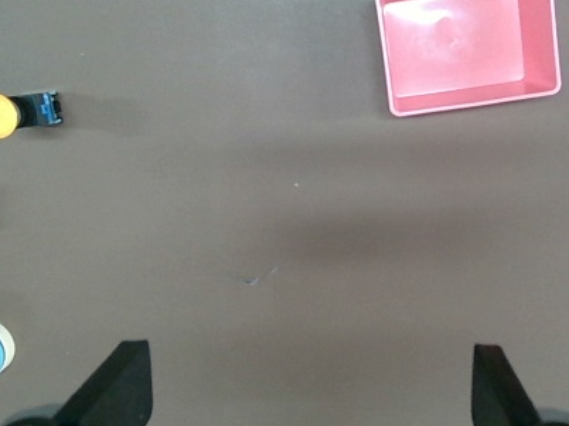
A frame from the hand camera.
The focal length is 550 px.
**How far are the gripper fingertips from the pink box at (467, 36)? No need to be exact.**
I'd put it at 41 centimetres.

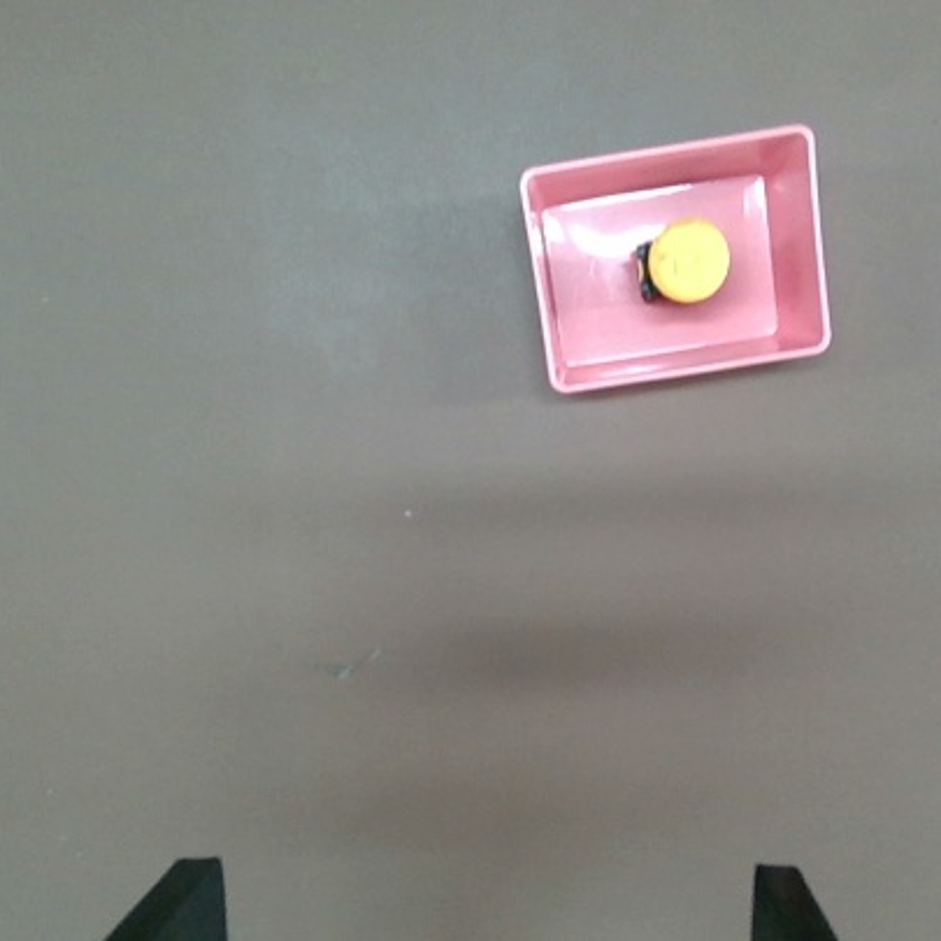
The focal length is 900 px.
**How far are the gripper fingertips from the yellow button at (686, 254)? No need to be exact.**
I'd put it at 35 centimetres.

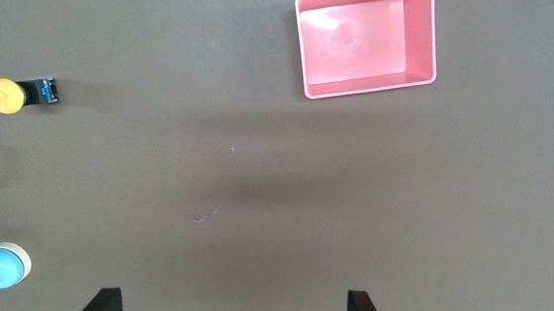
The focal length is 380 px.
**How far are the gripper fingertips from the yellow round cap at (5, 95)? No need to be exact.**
I'd put it at 40 centimetres.

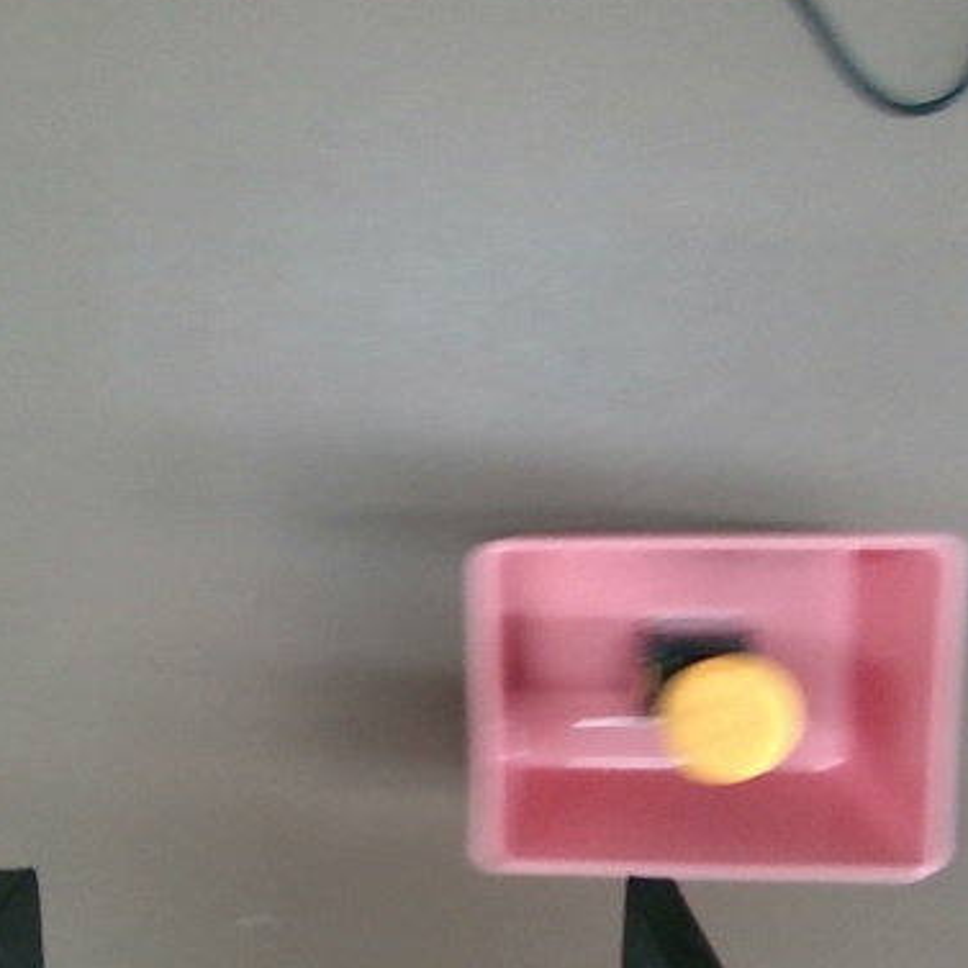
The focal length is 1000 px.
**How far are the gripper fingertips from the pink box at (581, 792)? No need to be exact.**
I'd put it at 22 centimetres.

